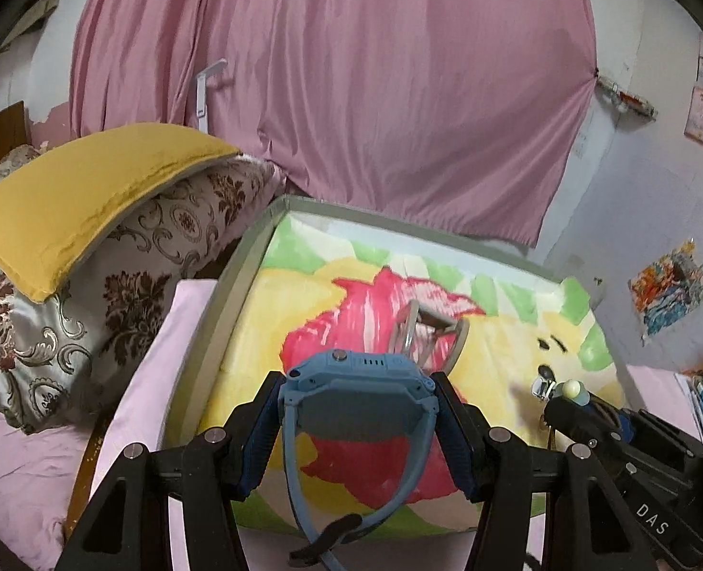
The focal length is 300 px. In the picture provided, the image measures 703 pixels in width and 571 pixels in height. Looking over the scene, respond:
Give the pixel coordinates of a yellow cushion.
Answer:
(84, 195)

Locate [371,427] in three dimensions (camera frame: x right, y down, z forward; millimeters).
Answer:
(7, 50, 94)

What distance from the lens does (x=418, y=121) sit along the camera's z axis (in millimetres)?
948

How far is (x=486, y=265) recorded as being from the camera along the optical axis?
11.56 inches

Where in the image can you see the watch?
(360,396)

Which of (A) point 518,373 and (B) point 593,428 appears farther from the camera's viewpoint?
(A) point 518,373

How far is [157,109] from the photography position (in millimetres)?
893

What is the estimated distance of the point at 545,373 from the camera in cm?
19.8

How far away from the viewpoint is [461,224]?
1203 millimetres

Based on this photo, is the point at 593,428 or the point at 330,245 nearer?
the point at 593,428

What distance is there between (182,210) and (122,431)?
46.9 cm

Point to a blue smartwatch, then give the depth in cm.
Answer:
(357, 372), 9.0 cm

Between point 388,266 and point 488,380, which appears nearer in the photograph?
point 488,380

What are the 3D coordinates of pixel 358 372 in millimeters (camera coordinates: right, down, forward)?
(2, 28, 90)

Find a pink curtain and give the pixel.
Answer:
(362, 90)

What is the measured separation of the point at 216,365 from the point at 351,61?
3.585 ft

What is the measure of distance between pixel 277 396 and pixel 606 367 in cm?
30.9

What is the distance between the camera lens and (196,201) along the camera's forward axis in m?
0.51

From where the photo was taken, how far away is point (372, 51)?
0.79 metres

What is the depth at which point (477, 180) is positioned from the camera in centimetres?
108.0

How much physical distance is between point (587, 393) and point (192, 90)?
1351mm
